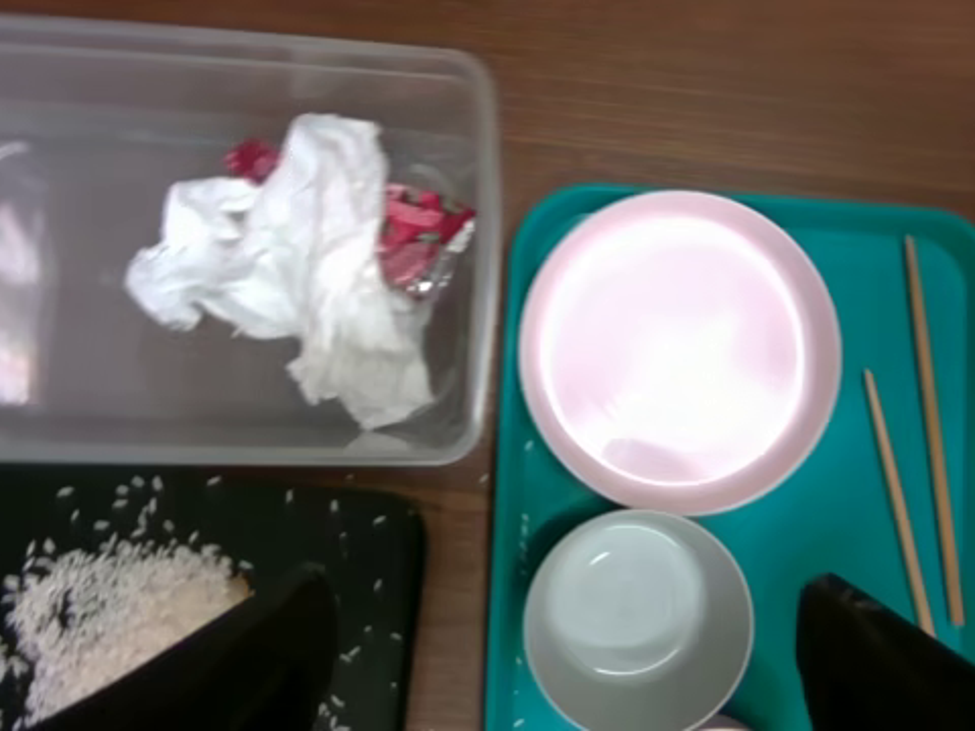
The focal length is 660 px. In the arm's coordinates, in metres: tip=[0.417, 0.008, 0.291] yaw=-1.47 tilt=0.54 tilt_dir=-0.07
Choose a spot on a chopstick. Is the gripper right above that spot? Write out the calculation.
Chopstick: pixel (874, 394)
Spot straight below the gripper: (517, 463)
Gap right in the picture ≈ 0.218 m
Gap up in the picture ≈ 0.043 m
Picture right, in the arm's axes = (cos(yaw), sin(yaw)) = (cos(-1.47), sin(-1.47)) = (0.101, -0.995)
Picture up, in the arm's axes = (-sin(yaw), cos(yaw)) = (0.995, 0.101)
Move = gap right × picture right + gap up × picture up = 0.218 × (0.101, -0.995) + 0.043 × (0.995, 0.101) = (0.065, -0.213) m
Target = tip + move = (0.417, 0.008) + (0.065, -0.213) = (0.482, -0.205) m
Distance to move = √(0.065² + (-0.213)²) = 0.223 m
Lined up (within 0.02 m)? 0.223 ≥ 0.02, so no
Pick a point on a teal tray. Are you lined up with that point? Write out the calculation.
Teal tray: pixel (815, 528)
Spot straight below the gripper: (517, 463)
Gap right in the picture ≈ 0.180 m
Gap up in the picture ≈ -0.038 m
Picture right, in the arm's axes = (cos(yaw), sin(yaw)) = (cos(-1.47), sin(-1.47)) = (0.101, -0.995)
Picture up, in the arm's axes = (-sin(yaw), cos(yaw)) = (0.995, 0.101)
Move = gap right × picture right + gap up × picture up = 0.180 × (0.101, -0.995) + (-0.038) × (0.995, 0.101) = (-0.020, -0.183) m
Target = tip + move = (0.417, 0.008) + (-0.020, -0.183) = (0.397, -0.175) m
Distance to move = √((-0.020)² + (-0.183)²) = 0.184 m
Lined up (within 0.02 m)? 0.184 ≥ 0.02, so no
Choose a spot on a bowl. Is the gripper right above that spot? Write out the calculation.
Bowl: pixel (638, 610)
Spot straight below the gripper: (517, 463)
Gap right in the picture ≈ 0.071 m
Gap up in the picture ≈ -0.083 m
Picture right, in the arm's axes = (cos(yaw), sin(yaw)) = (cos(-1.47), sin(-1.47)) = (0.101, -0.995)
Picture up, in the arm's axes = (-sin(yaw), cos(yaw)) = (0.995, 0.101)
Move = gap right × picture right + gap up × picture up = 0.071 × (0.101, -0.995) + (-0.083) × (0.995, 0.101) = (-0.075, -0.079) m
Target = tip + move = (0.417, 0.008) + (-0.075, -0.079) = (0.342, -0.071) m
Distance to move = √((-0.075)² + (-0.079)²) = 0.109 m
Lined up (within 0.02 m)? 0.109 ≥ 0.02, so no
